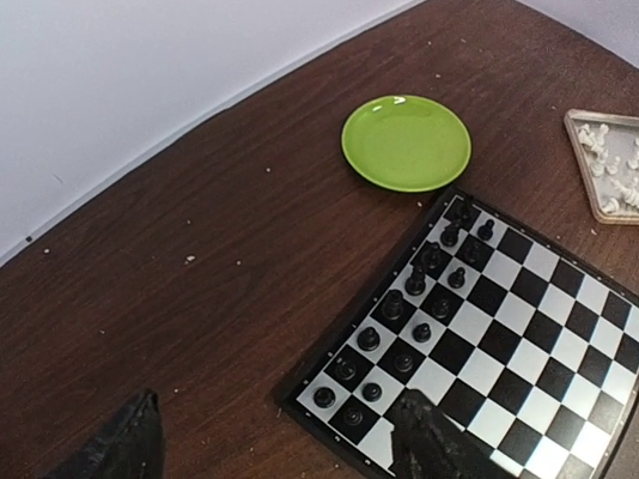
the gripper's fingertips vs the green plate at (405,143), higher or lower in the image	lower
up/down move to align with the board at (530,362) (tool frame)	down: 15.2 cm
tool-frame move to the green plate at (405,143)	right: 14.9 cm / down: 3.5 cm / forward: 38.1 cm
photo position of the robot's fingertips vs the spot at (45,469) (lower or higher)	higher
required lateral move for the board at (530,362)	right
